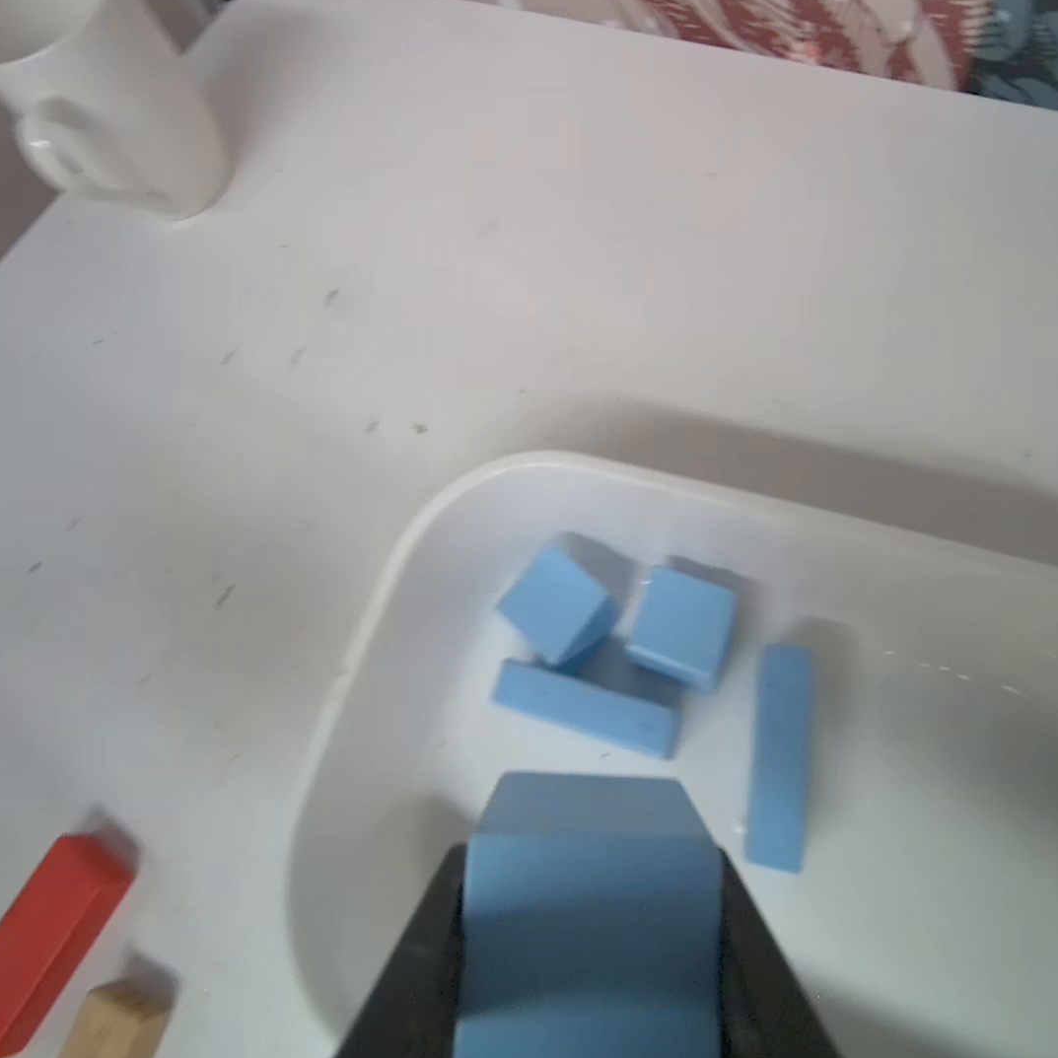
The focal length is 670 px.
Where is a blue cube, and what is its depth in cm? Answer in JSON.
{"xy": [561, 608], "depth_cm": 22.9}
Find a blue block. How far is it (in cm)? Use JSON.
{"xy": [685, 616], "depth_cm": 22.2}
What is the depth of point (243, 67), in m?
0.44
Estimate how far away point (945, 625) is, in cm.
20.8
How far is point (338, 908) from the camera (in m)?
0.19
